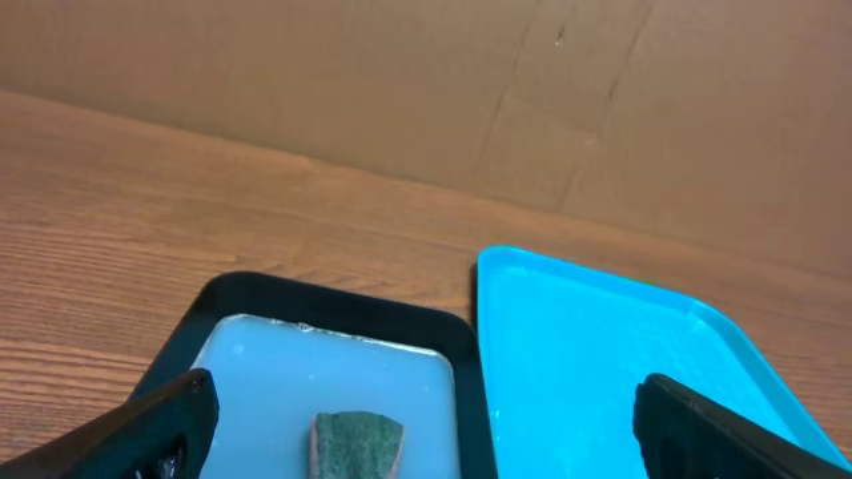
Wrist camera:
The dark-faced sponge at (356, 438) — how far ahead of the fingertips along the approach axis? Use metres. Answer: About 0.091 m.
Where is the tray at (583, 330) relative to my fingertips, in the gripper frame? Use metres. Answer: In the end effector's own frame, reaching the tray at (583, 330) takes a move of 0.150 m right, 0.188 m down and 0.265 m forward.
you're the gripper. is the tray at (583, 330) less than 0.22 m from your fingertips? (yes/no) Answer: No.
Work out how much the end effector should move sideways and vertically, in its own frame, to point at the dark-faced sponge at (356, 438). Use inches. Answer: The gripper should go 1.5 in left and 5.0 in down.
